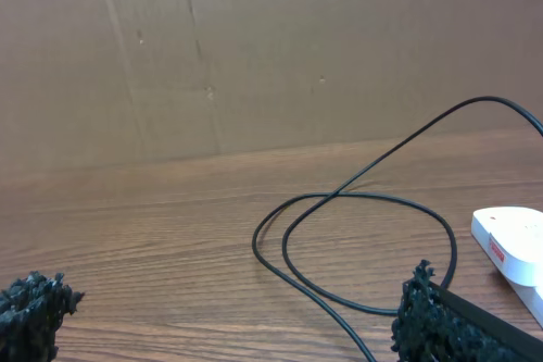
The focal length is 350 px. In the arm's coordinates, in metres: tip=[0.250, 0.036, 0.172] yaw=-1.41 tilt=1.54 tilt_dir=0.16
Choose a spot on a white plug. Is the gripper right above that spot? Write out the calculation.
White plug: at (537, 258)
Where the gripper would land: below the image
Gap right in the image ~ 0.197 m
Gap up in the image ~ 0.126 m
Image right, in the arm's axes = (cos(yaw), sin(yaw)) = (cos(-1.41), sin(-1.41)) = (0.160, -0.987)
Image up, in the arm's axes = (-sin(yaw), cos(yaw)) = (0.987, 0.160)
Move = gap right * image right + gap up * image up = 0.197 * (0.160, -0.987) + 0.126 * (0.987, 0.160) = (0.156, -0.174) m
Goal = tip + move = (0.250, 0.036) + (0.156, -0.174) = (0.406, -0.138) m
Distance to move = sqrt(0.156**2 + (-0.174)**2) = 0.234 m
Lined up (within 0.02 m)? 0.234 >= 0.02, so no
